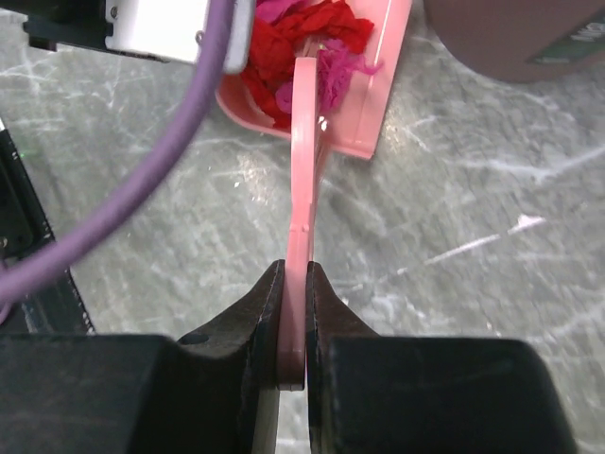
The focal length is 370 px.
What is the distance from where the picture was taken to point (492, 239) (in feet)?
0.988

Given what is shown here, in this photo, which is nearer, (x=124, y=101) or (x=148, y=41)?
(x=148, y=41)

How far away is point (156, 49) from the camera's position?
0.152 metres

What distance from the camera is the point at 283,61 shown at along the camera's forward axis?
0.262m

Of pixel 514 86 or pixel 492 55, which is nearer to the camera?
pixel 492 55

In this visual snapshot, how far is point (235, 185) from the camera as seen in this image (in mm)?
336

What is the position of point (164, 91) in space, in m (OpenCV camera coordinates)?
(-0.133, -0.122, 0.339)

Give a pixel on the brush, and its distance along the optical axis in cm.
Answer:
(303, 141), 15.6 cm

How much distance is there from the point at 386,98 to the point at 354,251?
0.416 ft

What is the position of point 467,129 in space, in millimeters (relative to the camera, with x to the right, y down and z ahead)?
(126, -76, 295)

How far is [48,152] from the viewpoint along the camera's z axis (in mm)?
369

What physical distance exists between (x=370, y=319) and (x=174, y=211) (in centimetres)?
20.6

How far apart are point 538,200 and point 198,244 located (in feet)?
0.964

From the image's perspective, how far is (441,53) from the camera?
293 millimetres

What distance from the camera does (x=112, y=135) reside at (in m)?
0.354

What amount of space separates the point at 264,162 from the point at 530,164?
21.8 cm

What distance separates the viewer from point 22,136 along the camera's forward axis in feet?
1.223

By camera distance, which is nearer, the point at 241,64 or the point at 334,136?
the point at 241,64
